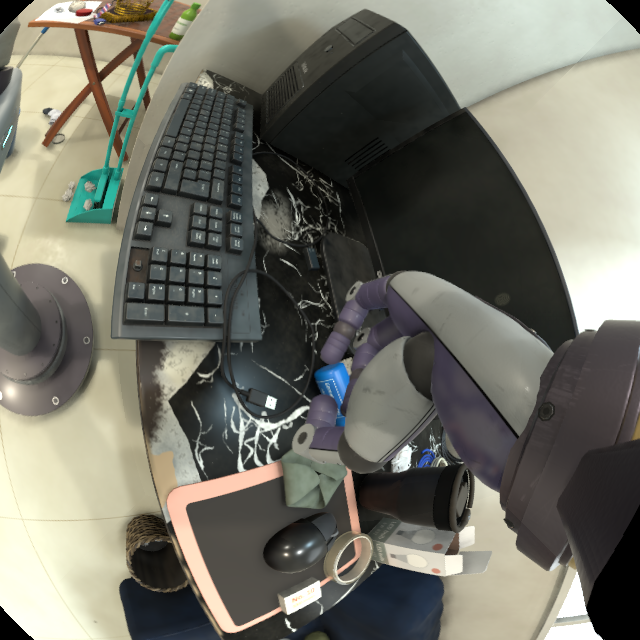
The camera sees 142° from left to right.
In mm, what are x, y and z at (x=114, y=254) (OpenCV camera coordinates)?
(-844, -269, 804)

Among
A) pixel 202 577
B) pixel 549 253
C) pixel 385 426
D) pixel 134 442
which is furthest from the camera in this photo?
pixel 134 442

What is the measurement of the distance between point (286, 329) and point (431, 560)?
38.6 cm

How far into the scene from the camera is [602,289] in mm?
320

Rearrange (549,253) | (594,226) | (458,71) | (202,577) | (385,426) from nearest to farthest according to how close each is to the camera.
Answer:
(385,426), (202,577), (549,253), (594,226), (458,71)

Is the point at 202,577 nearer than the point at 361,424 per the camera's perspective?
No

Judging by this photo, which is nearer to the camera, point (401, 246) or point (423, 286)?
point (423, 286)

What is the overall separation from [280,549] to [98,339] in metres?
0.936

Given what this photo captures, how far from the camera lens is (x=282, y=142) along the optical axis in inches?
15.62

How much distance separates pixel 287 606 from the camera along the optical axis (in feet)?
0.548

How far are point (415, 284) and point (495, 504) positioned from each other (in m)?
0.732

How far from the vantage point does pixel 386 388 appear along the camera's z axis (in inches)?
3.18

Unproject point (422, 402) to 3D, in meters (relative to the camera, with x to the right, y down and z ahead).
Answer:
(0.033, 0.026, 0.076)

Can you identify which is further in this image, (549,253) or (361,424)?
(549,253)

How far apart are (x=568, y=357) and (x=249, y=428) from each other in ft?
0.877

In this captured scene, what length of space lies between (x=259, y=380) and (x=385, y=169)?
401 millimetres

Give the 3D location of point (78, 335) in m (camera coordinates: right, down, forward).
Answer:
(-0.833, 0.053, 0.616)

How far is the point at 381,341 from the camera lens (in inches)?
6.47

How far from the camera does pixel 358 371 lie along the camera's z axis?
0.157 metres

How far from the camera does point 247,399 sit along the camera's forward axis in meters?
0.251

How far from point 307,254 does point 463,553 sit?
0.530 m

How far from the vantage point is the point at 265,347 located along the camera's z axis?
0.292m

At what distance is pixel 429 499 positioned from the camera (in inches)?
9.28
